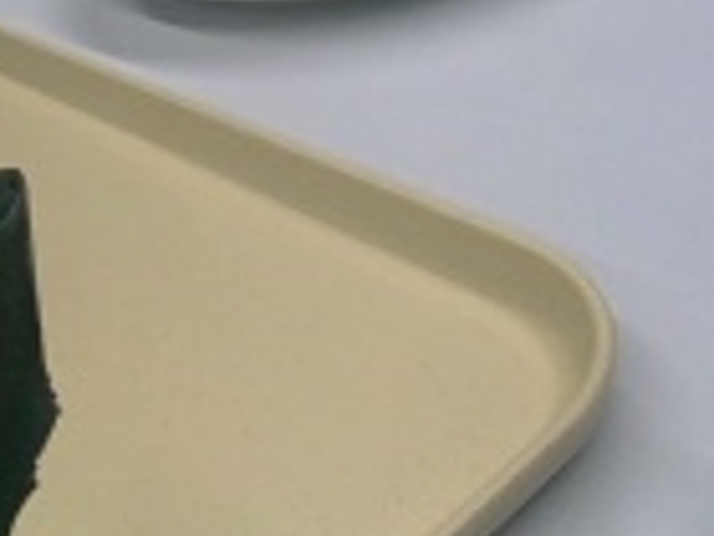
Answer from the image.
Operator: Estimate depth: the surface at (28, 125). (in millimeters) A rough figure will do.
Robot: 300 millimeters
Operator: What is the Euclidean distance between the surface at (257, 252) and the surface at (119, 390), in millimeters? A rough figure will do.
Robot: 45 millimeters
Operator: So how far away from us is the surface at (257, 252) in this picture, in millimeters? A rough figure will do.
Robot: 235 millimeters
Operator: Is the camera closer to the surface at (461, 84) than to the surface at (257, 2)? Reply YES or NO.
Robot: YES
